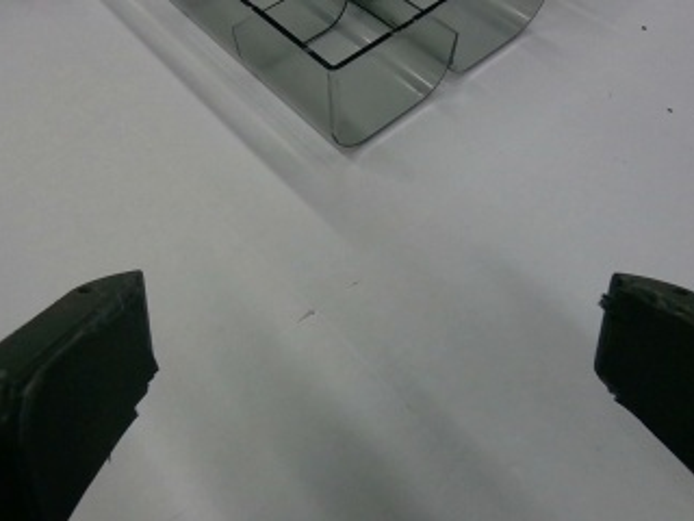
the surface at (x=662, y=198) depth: 7 in
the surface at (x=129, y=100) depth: 8 in
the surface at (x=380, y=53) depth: 6 in
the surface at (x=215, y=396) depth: 6 in
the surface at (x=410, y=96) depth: 8 in
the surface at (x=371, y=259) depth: 6 in
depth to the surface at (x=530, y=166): 7 in
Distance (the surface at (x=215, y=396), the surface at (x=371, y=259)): 3 in
